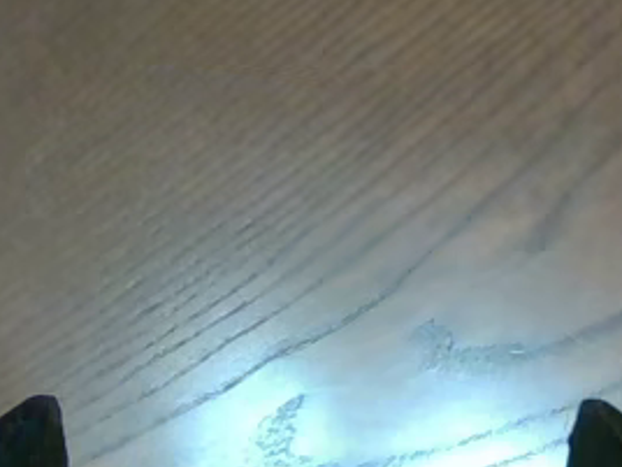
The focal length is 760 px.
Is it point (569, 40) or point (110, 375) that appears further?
point (110, 375)

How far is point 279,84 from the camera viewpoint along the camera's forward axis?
257mm

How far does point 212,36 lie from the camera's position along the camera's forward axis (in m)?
0.254

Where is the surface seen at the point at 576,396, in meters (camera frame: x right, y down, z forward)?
(0.098, 0.060, 0.281)

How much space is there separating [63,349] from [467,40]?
18.5 cm

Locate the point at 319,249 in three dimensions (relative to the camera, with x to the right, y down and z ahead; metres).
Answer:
(0.003, 0.005, 0.271)

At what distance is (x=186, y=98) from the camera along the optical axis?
0.260 m

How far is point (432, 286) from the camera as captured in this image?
0.895ft

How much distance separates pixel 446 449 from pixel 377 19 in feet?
0.526

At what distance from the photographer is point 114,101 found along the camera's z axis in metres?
0.261

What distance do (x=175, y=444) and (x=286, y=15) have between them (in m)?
0.165

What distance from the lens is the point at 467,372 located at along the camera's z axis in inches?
11.04

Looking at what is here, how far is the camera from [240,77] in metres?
0.257

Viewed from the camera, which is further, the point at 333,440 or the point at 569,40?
the point at 333,440

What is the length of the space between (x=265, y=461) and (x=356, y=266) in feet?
0.277

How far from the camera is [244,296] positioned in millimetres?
277

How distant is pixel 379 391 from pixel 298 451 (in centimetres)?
3.9

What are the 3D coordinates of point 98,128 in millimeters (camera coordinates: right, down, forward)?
(-75, -37, 264)

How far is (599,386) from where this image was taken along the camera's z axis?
0.280 m

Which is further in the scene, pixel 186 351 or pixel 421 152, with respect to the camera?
pixel 186 351

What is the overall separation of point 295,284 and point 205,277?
0.108 feet
